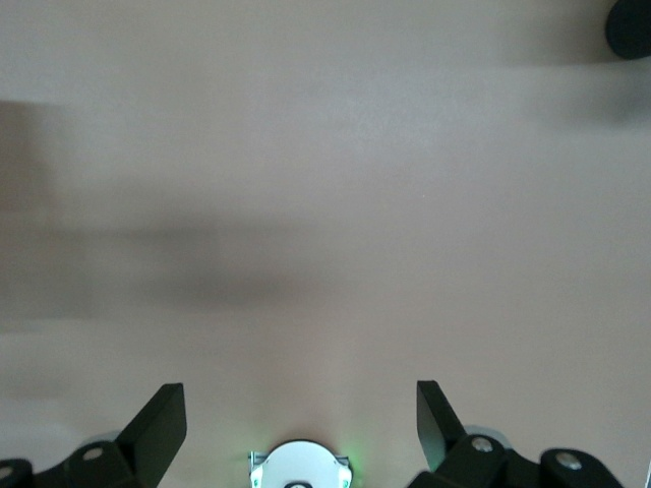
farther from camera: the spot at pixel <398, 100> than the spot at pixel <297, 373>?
No
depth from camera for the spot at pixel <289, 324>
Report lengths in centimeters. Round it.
About 68 cm.
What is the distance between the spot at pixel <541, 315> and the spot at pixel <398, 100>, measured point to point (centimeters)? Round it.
Straight line: 44 cm.
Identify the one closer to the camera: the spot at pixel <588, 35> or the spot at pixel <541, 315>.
The spot at pixel <588, 35> is in front.
